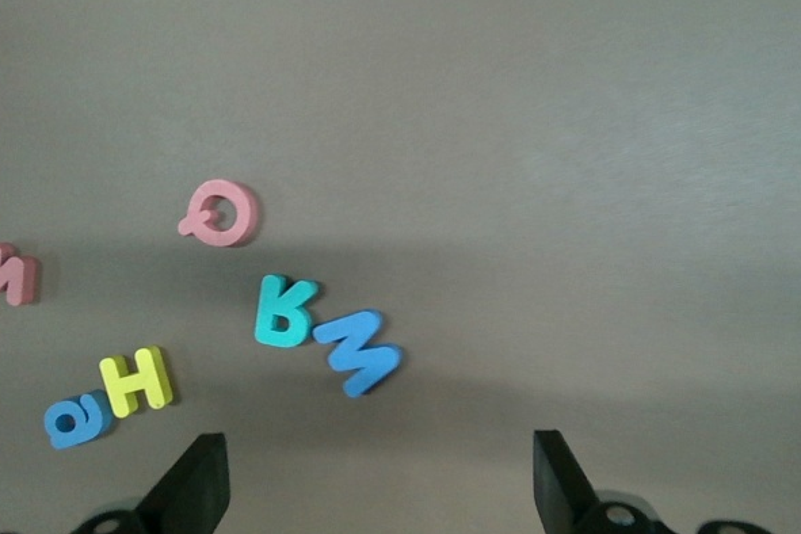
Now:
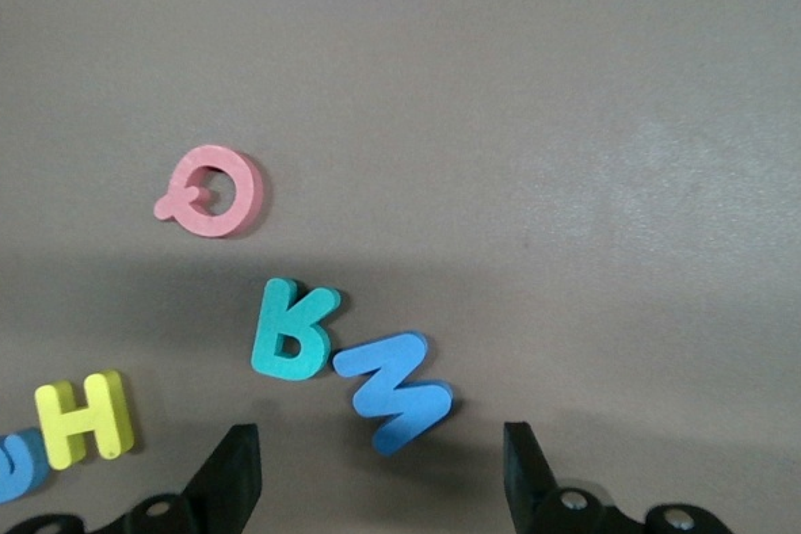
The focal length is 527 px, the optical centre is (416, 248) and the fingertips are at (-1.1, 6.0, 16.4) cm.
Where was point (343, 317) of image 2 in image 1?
[320, 300]
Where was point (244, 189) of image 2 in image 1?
[243, 211]
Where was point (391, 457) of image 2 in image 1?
[357, 397]
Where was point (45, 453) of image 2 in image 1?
[110, 406]
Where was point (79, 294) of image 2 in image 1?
[126, 290]
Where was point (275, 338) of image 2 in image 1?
[271, 318]
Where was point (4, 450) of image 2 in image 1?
[80, 405]
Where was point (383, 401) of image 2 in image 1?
[350, 360]
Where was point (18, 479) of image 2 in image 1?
[91, 425]
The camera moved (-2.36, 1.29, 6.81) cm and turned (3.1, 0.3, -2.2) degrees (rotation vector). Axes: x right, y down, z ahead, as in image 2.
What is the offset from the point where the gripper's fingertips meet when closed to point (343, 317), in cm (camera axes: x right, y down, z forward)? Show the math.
Match in image 1: (320, 300)
Lens distortion: small
With the camera's turn undone = (320, 300) rotated by (-3.1, -0.3, 2.2) degrees = (314, 325)
Disparity in x = 314 - 343 = -29 px
Pixels from centre = 314 - 416 = -102 px
Depth = (focal length × move right - pixels from centre × move ahead) / disparity = (527 × (-2.36) - (-102) × 6.81) / (-29) = (-1243.72 - (-694.62)) / (-29) = -549.1 / (-29) = 18.9 cm
Right of the camera = (x - centre x) × depth / focal length = (343 - 416) × 18.9 / 527 = -2.6 cm
Down from the camera = (y - centre y) × depth / focal length = (317 - 248) × 18.9 / 527 = 2.5 cm
From the fingertips = (right, down, depth) - fingertips = (-2.6, 2.5, 18.9) - (-1.1, 6.0, 16.4) = (-1.5, -3.5, 2.5) cm
Between the fingers? no
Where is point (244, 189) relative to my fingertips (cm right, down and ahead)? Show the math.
Match in image 1: (243, 211)
Lens distortion: small
With the camera's turn undone = (243, 211) rotated by (-3.1, -0.3, 2.2) degrees = (241, 233)
Disparity in y = 233 - 189 = 44 px
Pixels from centre = 233 - 248 = -15 px
Depth = (focal length × move down - pixels from centre × move ahead) / disparity = (527 × 1.29 - (-15) × 6.81) / 44 = (679.83 - (-102.15)) / 44 = 781.98 / 44 = 17.8 cm
Right of the camera = (x - centre x) × depth / focal length = (244 - 416) × 17.8 / 527 = -5.8 cm
Down from the camera = (y - centre y) × depth / focal length = (189 - 248) × 17.8 / 527 = -2.0 cm
From the fingertips = (right, down, depth) - fingertips = (-5.8, -2.0, 17.8) - (-1.1, 6.0, 16.4) = (-4.7, -8.0, 1.4) cm
Between the fingers? no
